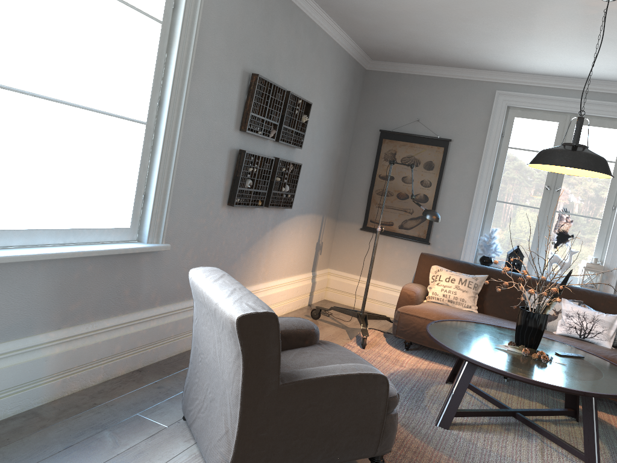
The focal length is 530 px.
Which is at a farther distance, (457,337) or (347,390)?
(457,337)

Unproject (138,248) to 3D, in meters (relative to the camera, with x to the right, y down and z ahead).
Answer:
(-0.95, 0.12, 2.99)

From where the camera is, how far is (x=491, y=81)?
548cm

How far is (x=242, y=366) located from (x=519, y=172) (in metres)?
4.31

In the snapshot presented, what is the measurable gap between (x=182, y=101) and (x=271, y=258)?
6.40 ft

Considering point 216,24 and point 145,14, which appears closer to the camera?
point 145,14

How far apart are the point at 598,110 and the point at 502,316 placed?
7.19ft

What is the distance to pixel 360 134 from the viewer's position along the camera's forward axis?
19.8ft

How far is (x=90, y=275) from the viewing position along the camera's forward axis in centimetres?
279

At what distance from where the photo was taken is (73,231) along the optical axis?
8.77ft

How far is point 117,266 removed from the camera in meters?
2.96

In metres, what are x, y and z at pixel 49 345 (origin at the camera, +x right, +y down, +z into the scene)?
(-1.26, 0.57, 2.60)

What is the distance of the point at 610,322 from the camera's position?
4319 mm

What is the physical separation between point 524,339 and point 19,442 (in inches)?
112

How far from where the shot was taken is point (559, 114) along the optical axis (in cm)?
529

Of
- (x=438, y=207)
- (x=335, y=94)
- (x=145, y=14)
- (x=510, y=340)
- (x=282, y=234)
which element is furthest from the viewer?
(x=438, y=207)

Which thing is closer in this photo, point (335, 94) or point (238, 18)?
point (238, 18)

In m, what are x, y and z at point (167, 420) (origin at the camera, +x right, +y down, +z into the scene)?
(-0.71, 0.97, 2.69)

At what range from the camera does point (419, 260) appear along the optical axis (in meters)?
5.21

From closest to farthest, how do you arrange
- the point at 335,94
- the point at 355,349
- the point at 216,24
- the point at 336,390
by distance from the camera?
the point at 336,390, the point at 216,24, the point at 355,349, the point at 335,94

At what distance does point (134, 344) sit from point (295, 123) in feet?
7.40

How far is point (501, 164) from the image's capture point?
5.50 metres

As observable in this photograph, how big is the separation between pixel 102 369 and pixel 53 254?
84 cm
